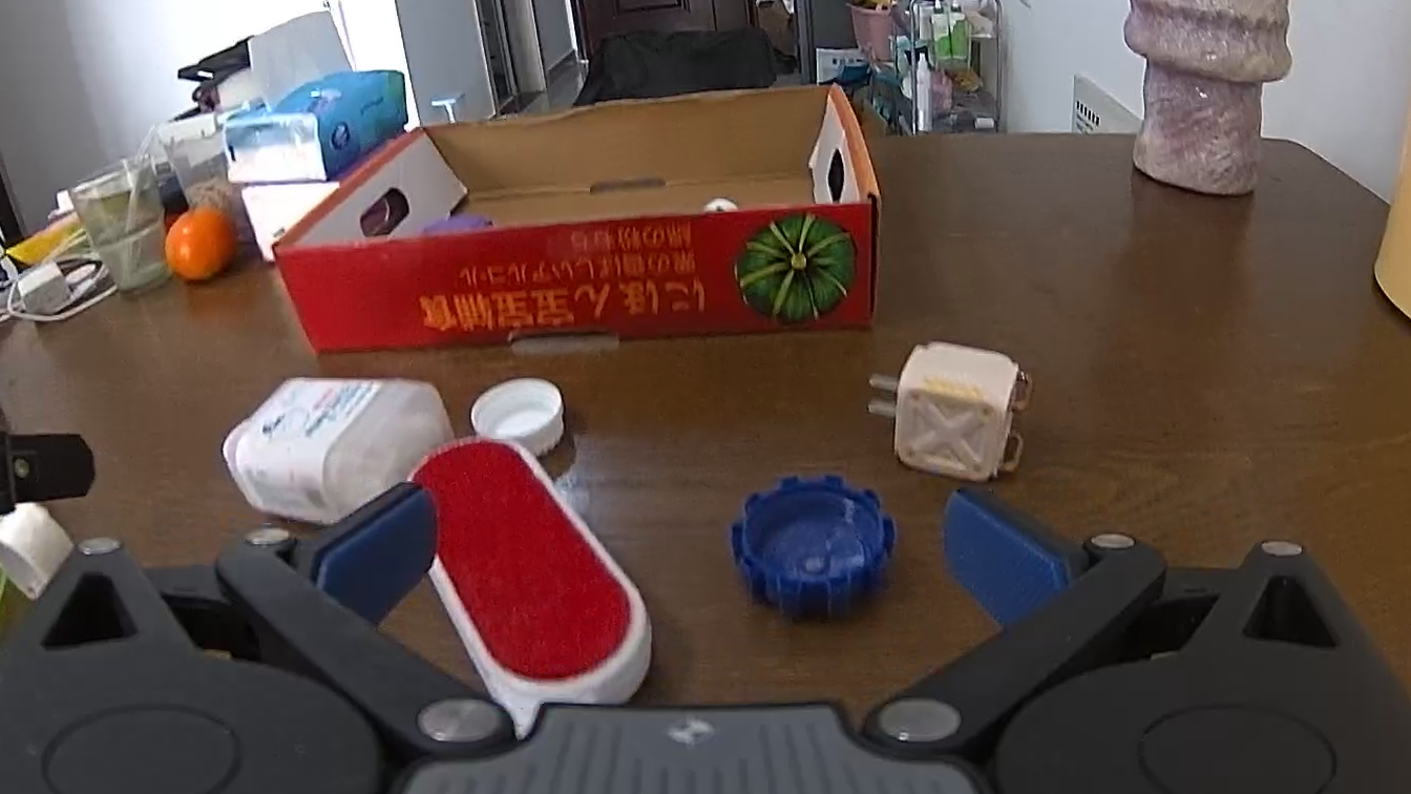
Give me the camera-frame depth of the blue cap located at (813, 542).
26.4 centimeters
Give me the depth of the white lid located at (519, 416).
33.3 centimeters
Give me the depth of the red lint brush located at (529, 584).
23.1 centimeters
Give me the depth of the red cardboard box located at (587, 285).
38.9 centimeters
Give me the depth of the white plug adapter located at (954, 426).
28.0 centimeters
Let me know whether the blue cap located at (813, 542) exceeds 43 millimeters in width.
yep
